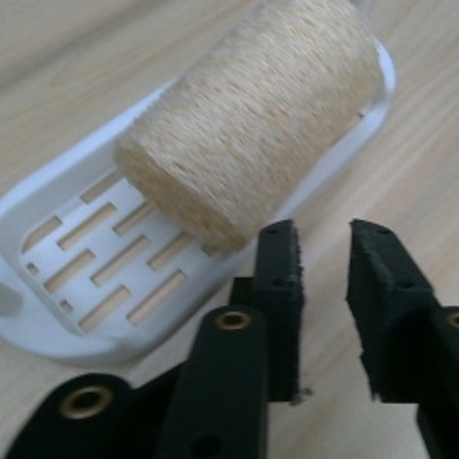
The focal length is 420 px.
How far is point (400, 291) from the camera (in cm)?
7.6
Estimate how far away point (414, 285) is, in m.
0.08
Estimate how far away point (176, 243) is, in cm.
14.0
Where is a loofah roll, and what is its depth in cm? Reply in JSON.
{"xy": [220, 148], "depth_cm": 10.5}
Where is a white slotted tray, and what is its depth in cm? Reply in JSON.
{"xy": [77, 243], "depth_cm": 13.8}
